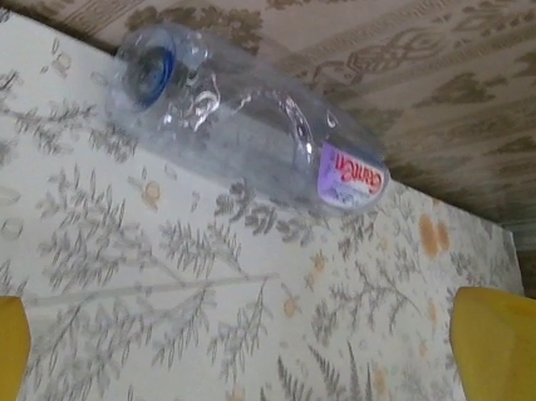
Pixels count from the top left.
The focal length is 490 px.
The red label, as compared with the bottle, is found further to the right in the image.
The way the bottle must go, vertically in the frame, to land at the red label is down.
